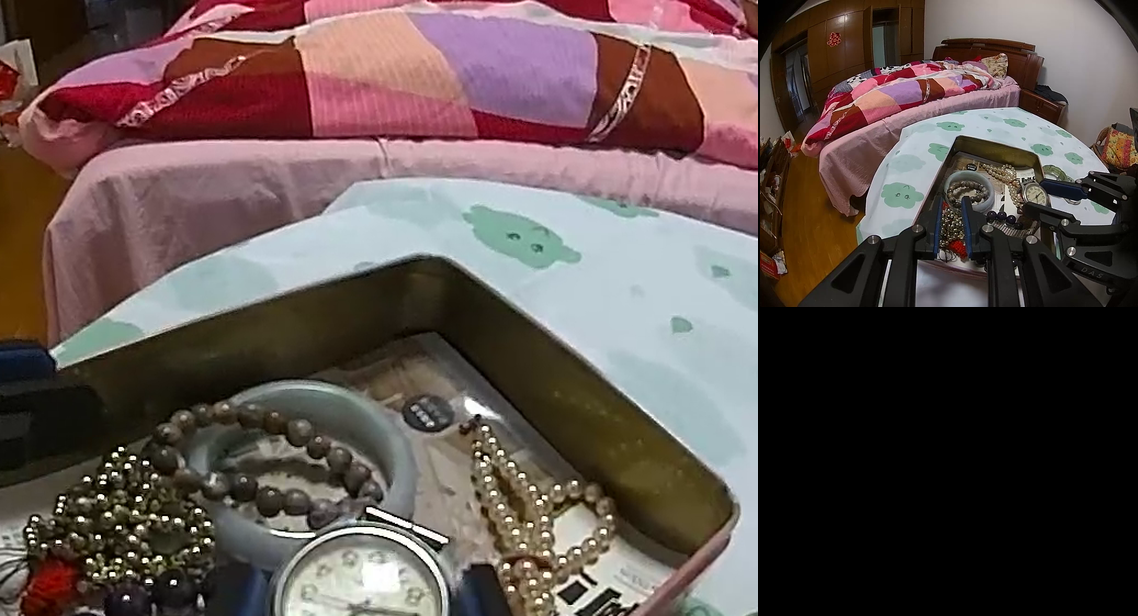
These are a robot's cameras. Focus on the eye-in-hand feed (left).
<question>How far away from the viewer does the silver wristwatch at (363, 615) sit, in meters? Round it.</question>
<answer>0.11 meters</answer>
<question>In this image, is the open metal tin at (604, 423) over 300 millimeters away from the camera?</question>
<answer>no</answer>
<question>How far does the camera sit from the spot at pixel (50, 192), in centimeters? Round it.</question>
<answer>181 centimeters</answer>
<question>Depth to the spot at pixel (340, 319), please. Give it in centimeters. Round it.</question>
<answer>24 centimeters</answer>
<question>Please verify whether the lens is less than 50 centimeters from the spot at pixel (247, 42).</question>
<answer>no</answer>
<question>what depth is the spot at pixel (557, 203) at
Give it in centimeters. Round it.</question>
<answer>38 centimeters</answer>
